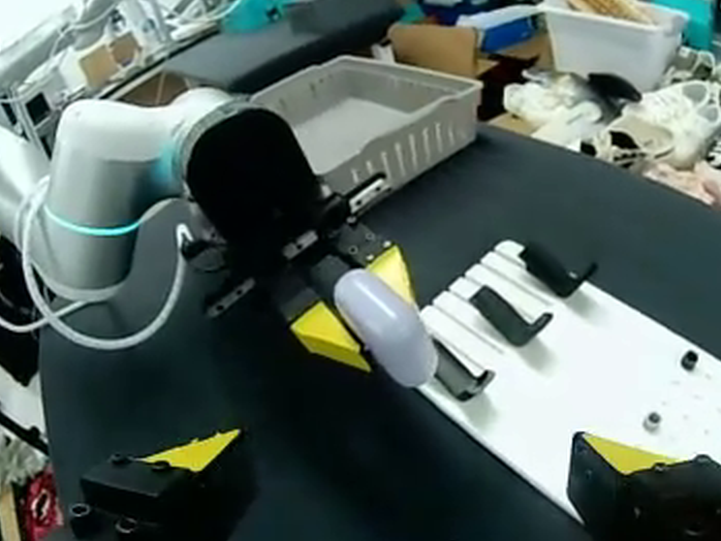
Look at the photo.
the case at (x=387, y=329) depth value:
16.9 centimetres
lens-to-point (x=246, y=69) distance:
122.0 centimetres
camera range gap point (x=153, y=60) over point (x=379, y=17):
112.6 centimetres
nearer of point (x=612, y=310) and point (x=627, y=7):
point (x=612, y=310)
